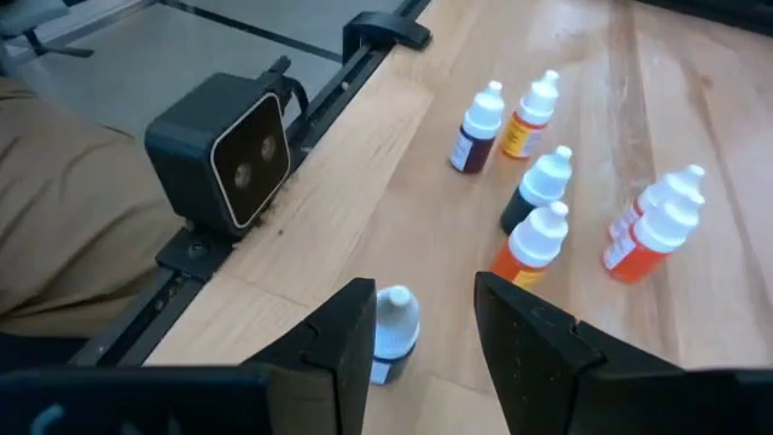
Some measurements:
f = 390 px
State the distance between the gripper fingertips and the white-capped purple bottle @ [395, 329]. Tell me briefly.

0.6 in, roughly.

